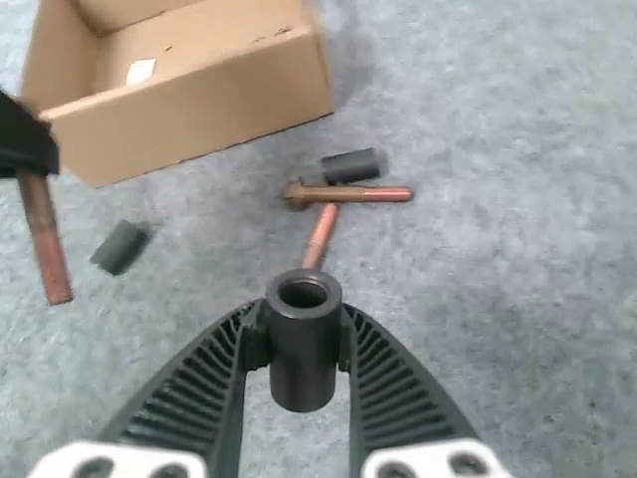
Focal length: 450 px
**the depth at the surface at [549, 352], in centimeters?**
21.6 centimeters

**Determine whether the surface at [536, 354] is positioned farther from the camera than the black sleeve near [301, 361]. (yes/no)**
yes

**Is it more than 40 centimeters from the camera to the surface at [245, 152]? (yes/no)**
no

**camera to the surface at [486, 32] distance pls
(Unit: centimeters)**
32.3 centimeters

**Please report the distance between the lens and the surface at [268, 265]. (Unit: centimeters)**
26.7 centimeters

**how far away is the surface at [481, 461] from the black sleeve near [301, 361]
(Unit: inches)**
2.1 inches

